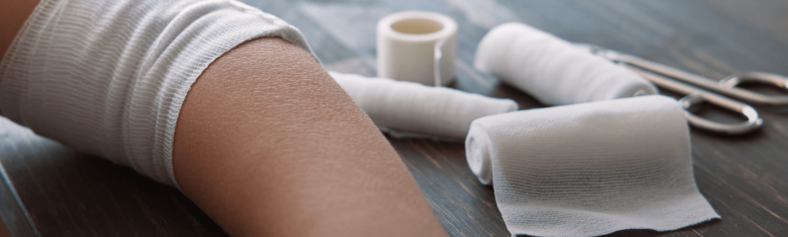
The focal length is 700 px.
From the lens, the gauze bandage wrap at (418, 106) is about 313 millimeters away.
The depth of the point at (250, 54) is 236 millimeters.
The scissor handle loop at (717, 126) appears at a camera distance of 317 millimeters.
